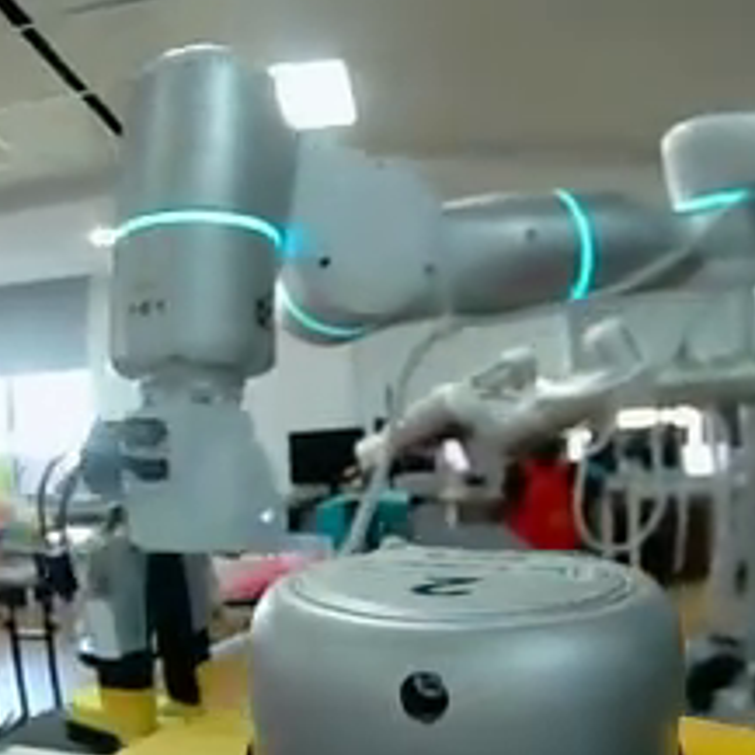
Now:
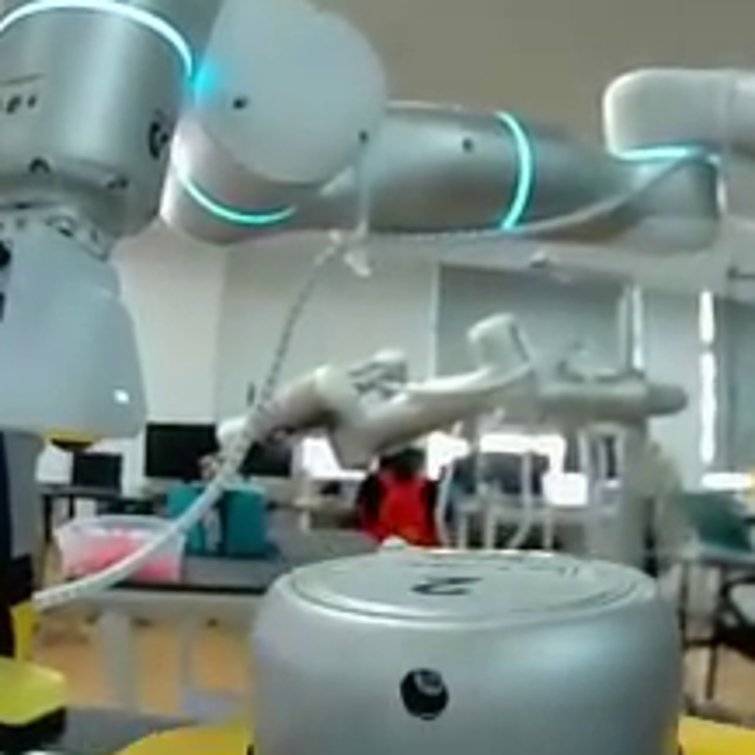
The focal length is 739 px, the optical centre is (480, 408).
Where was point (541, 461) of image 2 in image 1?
[678, 432]
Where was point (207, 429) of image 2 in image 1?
[347, 439]
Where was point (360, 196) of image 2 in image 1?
[440, 294]
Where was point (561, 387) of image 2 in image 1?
[679, 375]
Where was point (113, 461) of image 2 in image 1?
hidden
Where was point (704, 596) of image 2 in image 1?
out of view
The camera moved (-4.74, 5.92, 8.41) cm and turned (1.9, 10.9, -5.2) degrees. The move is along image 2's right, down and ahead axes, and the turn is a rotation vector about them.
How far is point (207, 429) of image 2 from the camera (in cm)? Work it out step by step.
In image 1: (347, 439)
Lens distortion: too large to triangulate
Depth by eye ~ 441.9 cm
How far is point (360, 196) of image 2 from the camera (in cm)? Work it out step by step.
In image 1: (440, 294)
Lens distortion: too large to triangulate
Depth by eye ~ 45.9 cm
